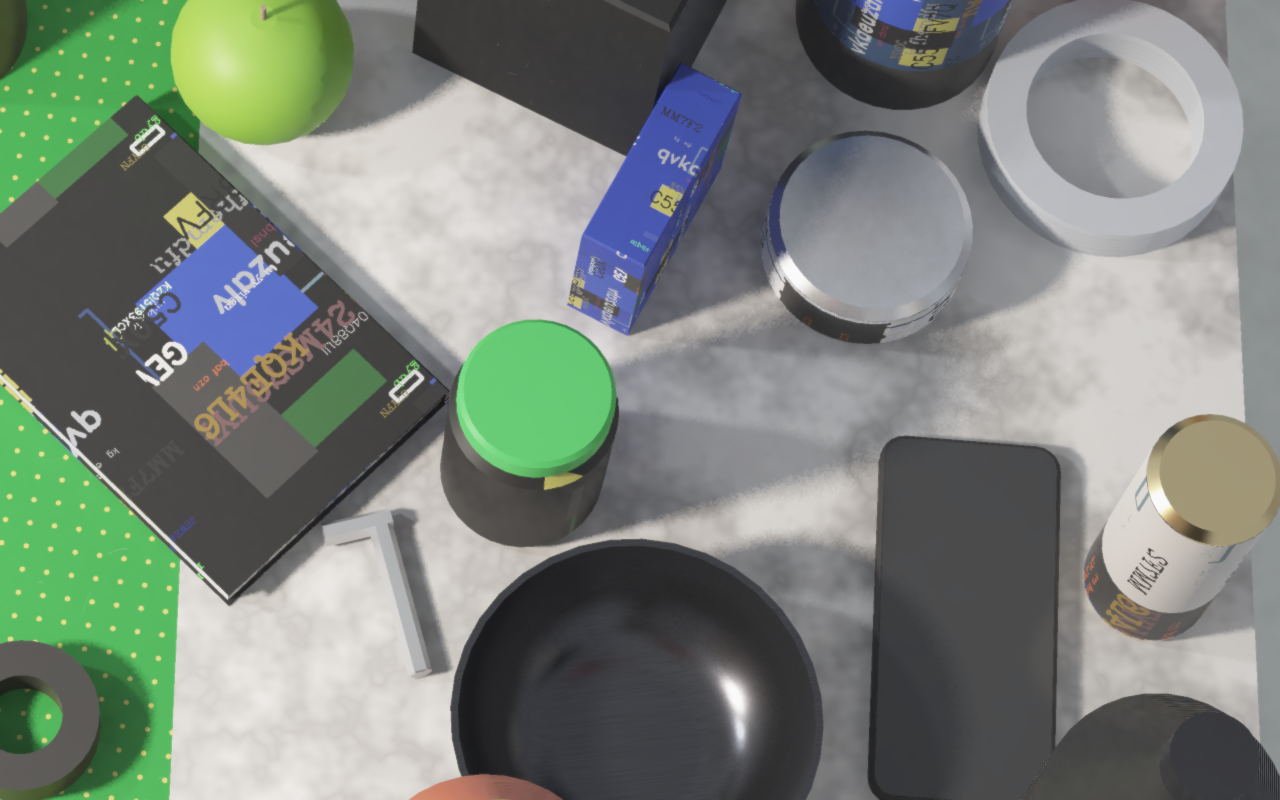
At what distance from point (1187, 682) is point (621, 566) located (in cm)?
23.9

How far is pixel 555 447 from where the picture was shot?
63.62 inches

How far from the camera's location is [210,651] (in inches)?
66.04

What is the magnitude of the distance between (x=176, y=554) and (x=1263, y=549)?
904mm

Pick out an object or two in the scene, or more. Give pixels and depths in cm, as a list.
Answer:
- phone [963,619]: 170.3 cm
- jar [529,433]: 161.7 cm

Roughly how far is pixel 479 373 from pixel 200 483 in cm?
13.7

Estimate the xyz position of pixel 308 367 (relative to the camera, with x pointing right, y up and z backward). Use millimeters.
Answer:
(-135, 13, -1707)

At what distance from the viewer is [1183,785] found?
53.94 inches

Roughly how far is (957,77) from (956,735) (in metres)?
0.28

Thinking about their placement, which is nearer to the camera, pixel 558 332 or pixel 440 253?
pixel 558 332

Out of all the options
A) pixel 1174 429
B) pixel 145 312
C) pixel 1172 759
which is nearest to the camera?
pixel 1172 759

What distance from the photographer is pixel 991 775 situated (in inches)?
66.19

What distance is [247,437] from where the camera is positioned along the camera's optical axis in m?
1.69

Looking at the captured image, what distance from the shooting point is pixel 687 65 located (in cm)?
176.4

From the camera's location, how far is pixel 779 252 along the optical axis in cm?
172.4

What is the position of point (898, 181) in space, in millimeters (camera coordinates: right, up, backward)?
(107, 90, -1737)

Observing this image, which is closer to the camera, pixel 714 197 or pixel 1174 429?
pixel 1174 429

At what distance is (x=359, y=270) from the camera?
1.74 m
